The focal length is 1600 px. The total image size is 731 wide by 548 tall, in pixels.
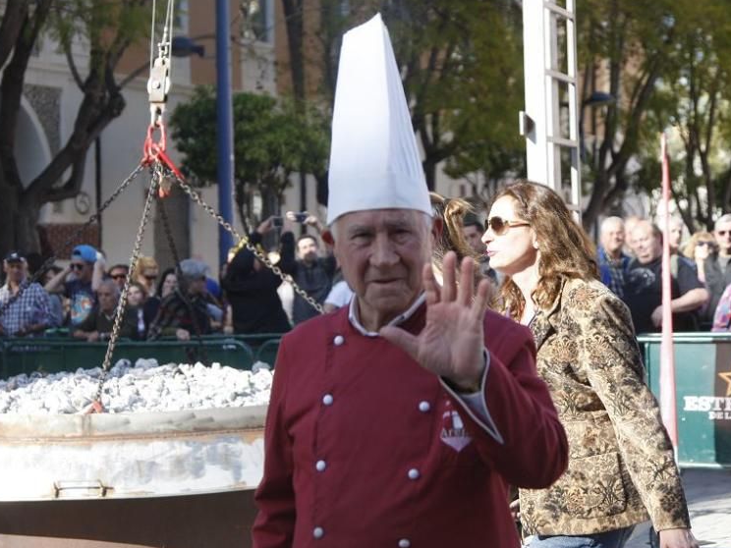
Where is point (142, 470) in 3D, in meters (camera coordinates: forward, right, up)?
(5.42, -0.76, -0.67)

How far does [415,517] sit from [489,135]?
2547cm

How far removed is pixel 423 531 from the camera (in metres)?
2.93

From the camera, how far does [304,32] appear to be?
27.9m

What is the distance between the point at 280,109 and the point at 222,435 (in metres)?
22.0

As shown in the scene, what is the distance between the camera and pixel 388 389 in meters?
2.97

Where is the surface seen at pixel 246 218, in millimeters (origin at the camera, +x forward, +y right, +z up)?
(28005, -2099, 976)

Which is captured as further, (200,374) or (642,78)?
(642,78)

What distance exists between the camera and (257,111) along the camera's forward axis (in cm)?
2643

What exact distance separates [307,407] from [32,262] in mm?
13575

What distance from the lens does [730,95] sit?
32.6 metres

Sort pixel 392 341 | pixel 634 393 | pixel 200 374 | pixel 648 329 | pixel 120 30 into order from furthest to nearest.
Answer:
pixel 120 30 > pixel 648 329 > pixel 200 374 > pixel 634 393 > pixel 392 341

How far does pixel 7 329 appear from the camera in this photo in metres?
13.8

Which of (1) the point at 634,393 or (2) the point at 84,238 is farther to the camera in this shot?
(2) the point at 84,238

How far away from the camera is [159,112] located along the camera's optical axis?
6.09 meters

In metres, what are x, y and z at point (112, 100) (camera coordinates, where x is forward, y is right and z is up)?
(21.37, -3.41, 2.33)

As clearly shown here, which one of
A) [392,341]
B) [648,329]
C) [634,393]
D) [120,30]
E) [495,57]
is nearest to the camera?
[392,341]

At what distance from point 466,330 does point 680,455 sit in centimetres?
845

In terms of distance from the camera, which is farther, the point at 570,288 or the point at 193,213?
the point at 193,213

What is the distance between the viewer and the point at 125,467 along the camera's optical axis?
17.7 feet

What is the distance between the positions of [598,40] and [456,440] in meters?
26.3

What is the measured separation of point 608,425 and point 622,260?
7515 millimetres

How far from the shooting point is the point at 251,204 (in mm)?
27958
